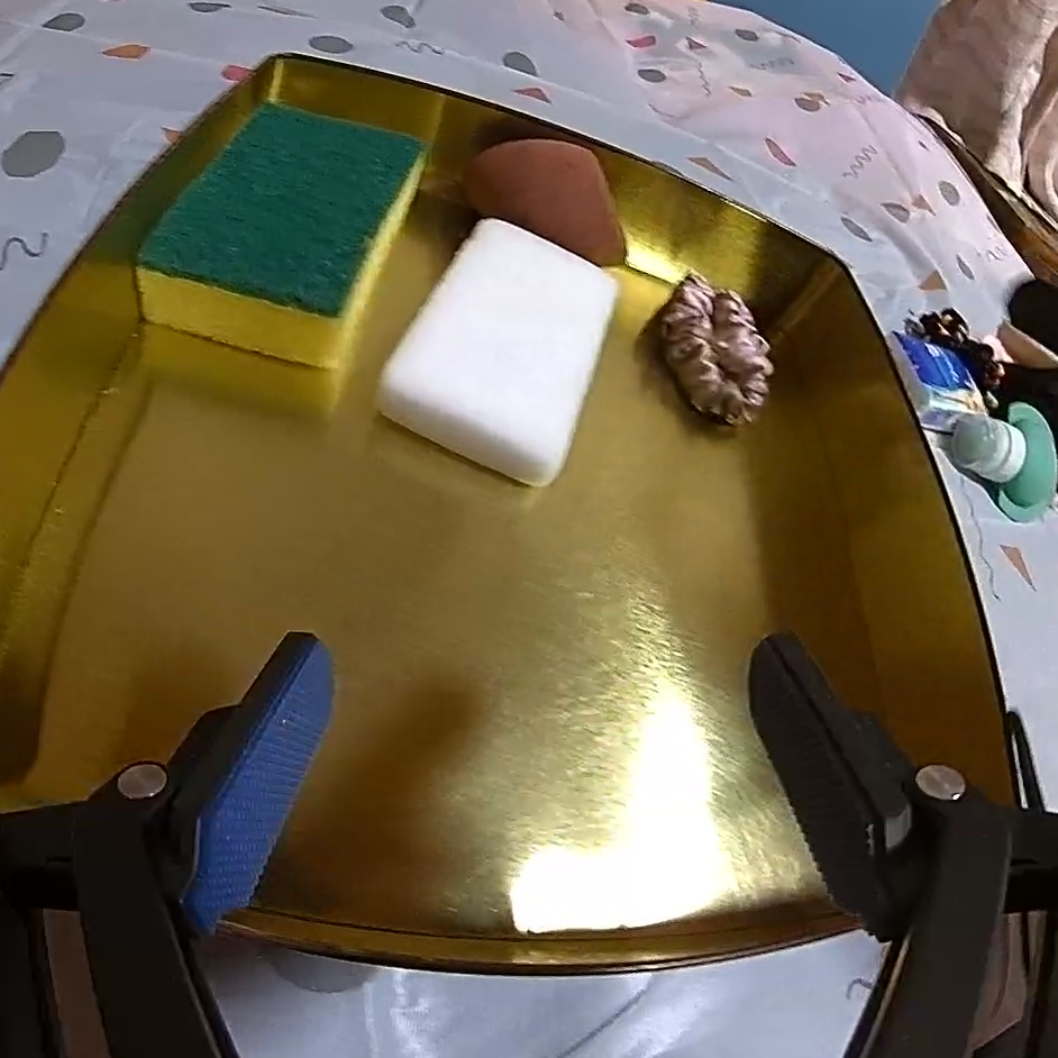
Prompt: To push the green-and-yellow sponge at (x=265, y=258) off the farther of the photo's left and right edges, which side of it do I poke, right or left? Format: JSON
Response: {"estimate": "left"}

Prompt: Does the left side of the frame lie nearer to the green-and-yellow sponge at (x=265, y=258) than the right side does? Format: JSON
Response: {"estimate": "yes"}

